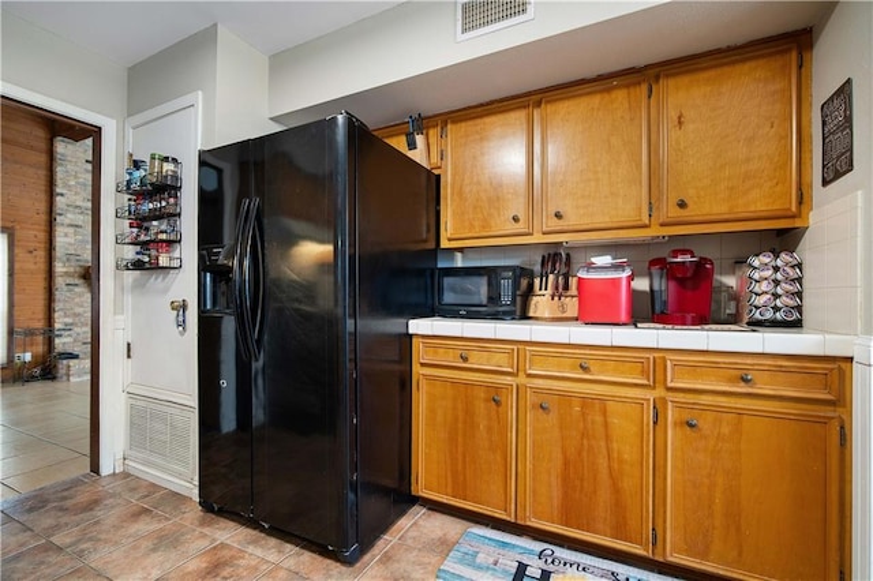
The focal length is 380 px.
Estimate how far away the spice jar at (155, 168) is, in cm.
213.5
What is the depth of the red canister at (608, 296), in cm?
176.2
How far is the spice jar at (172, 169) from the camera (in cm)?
215.0
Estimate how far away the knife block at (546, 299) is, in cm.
214.1
